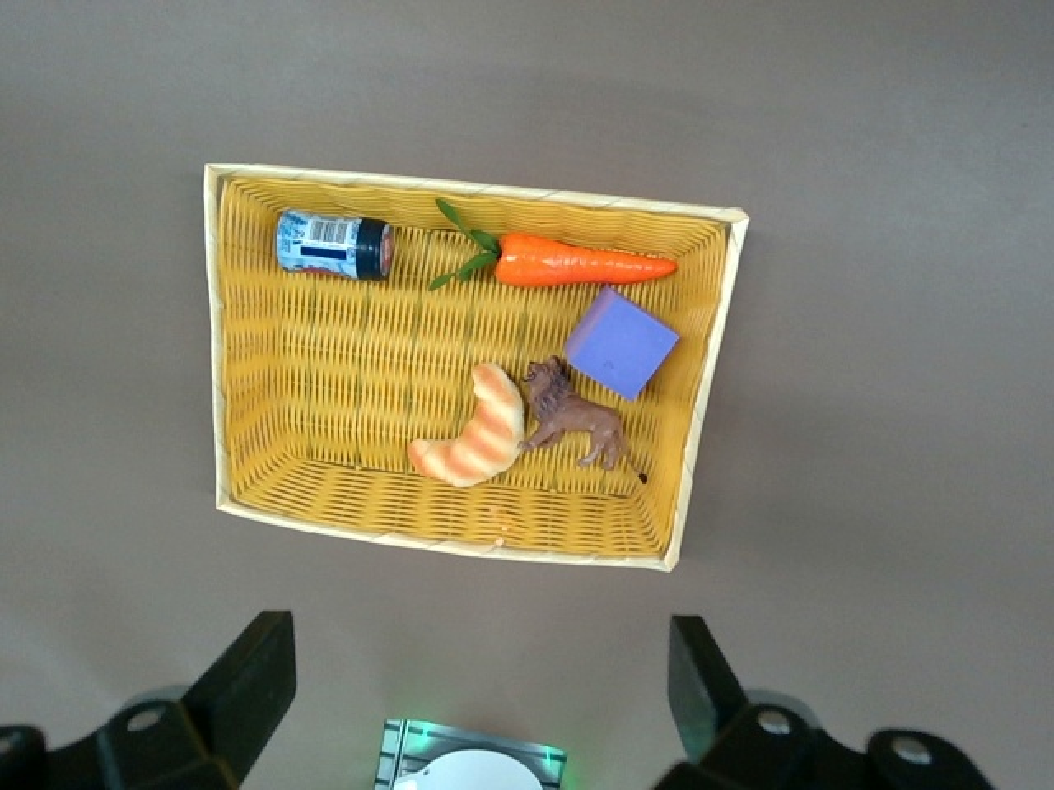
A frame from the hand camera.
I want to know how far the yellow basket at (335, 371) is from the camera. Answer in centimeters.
Around 55.0 centimetres.
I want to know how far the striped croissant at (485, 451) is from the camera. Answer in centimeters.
Around 52.5 centimetres.
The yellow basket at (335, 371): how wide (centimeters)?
I'd estimate 37.8 centimetres.
